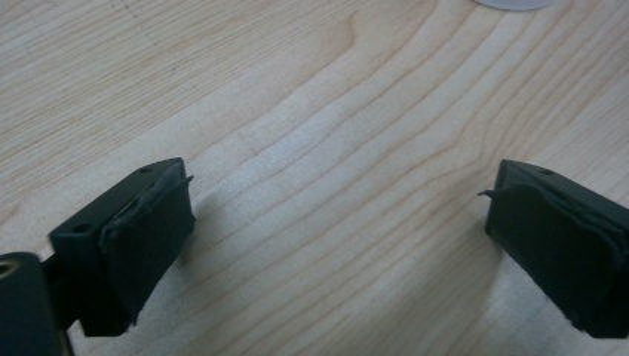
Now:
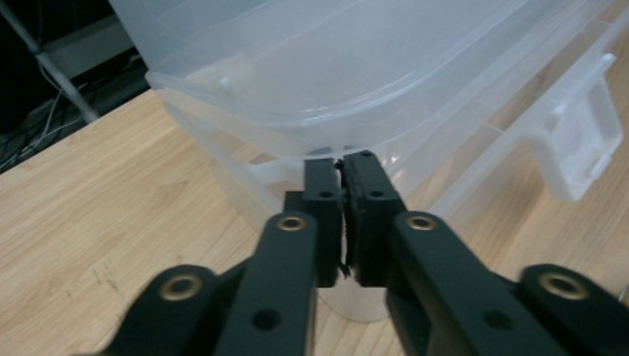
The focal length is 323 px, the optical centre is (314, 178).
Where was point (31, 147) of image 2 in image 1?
out of view
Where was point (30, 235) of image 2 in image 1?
out of view
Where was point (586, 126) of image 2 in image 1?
out of view
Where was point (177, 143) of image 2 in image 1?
out of view
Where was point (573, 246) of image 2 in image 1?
out of view
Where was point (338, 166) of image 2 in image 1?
moved
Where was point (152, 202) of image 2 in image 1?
out of view
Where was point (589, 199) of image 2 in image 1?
out of view
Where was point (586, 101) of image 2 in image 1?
out of view
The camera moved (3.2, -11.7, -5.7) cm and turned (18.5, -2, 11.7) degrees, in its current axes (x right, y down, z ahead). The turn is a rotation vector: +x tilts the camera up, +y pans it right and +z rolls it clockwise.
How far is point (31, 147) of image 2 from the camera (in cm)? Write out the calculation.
In image 1: out of view, so can't triangulate
Depth ≈ 145.2 cm
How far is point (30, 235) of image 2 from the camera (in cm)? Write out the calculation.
In image 1: out of view, so can't triangulate
Depth ≈ 27.8 cm
